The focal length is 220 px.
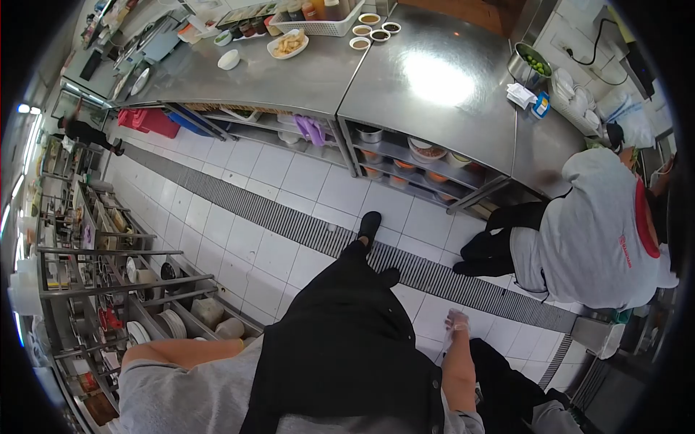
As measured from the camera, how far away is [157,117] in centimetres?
169.3

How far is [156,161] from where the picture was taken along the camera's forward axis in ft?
6.289

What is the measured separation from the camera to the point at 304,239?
60.58 inches

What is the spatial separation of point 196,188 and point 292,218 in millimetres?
1065

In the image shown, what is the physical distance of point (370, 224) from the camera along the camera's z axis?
4.668 feet

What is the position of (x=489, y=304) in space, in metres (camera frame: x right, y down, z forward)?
(1.034, 0.597, 1.275)

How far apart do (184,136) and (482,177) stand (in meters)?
2.535

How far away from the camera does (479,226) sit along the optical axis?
1.290m

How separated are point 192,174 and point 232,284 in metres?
1.118

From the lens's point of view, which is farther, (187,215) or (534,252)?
(187,215)

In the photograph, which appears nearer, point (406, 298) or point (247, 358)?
point (247, 358)

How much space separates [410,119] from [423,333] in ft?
4.316

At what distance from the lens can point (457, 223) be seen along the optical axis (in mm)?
1352

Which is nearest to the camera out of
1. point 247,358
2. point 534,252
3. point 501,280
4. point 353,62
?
point 247,358

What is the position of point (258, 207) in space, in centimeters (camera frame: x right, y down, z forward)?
(-66.2, -10.4, 160.1)

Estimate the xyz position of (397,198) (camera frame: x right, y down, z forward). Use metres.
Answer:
(0.340, -0.152, 1.416)

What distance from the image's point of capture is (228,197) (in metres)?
1.659

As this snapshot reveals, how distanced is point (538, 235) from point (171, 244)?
8.526 feet

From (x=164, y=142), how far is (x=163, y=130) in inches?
6.04

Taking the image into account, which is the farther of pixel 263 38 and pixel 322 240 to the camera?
pixel 322 240

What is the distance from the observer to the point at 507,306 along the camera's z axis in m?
1.245

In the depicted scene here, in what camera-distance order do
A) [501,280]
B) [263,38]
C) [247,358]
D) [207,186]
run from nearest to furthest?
1. [247,358]
2. [263,38]
3. [501,280]
4. [207,186]

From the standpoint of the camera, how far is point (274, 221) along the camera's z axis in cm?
156.1
